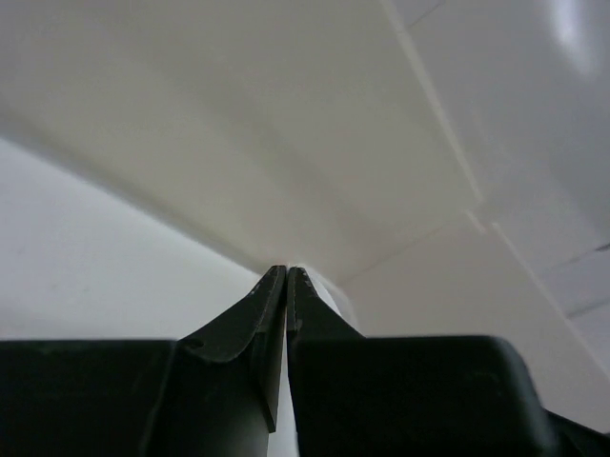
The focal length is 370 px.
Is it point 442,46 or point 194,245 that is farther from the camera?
point 194,245

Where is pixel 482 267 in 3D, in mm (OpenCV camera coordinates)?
(441, 79, 881)

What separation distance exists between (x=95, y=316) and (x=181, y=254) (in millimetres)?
225

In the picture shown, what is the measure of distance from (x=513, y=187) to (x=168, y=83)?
29.99 inches

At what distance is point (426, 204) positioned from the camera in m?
0.87

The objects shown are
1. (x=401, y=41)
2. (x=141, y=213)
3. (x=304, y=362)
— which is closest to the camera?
(x=304, y=362)

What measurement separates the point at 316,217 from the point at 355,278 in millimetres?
314

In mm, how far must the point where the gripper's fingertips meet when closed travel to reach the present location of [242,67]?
476

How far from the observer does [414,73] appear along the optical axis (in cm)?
59.2

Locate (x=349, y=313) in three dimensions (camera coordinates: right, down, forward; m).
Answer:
(0.142, 0.220, 1.023)

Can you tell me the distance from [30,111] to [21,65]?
7.1 centimetres

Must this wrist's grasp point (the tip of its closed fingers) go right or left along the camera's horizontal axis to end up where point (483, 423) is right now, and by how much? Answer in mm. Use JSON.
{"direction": "right", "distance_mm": 19}

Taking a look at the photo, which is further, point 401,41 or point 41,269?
point 401,41

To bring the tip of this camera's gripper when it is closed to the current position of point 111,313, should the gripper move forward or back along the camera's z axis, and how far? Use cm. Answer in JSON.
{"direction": "forward", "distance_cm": 35.6}

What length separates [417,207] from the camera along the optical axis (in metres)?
0.87

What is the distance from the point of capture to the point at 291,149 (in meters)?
0.67

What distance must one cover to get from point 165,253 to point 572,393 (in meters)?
0.79

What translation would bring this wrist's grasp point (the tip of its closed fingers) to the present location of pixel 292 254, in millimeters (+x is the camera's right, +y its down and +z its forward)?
(-10, 36, 782)

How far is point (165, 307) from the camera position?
1.940 ft

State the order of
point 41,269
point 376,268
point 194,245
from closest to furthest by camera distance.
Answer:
1. point 41,269
2. point 194,245
3. point 376,268

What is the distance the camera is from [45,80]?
504mm

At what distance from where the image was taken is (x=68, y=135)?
0.57 meters

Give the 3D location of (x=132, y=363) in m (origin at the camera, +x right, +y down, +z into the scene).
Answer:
(-0.014, 0.011, 0.032)

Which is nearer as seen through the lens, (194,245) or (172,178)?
(172,178)

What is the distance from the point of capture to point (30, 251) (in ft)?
1.50

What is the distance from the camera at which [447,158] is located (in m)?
0.76

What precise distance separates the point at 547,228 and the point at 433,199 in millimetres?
367
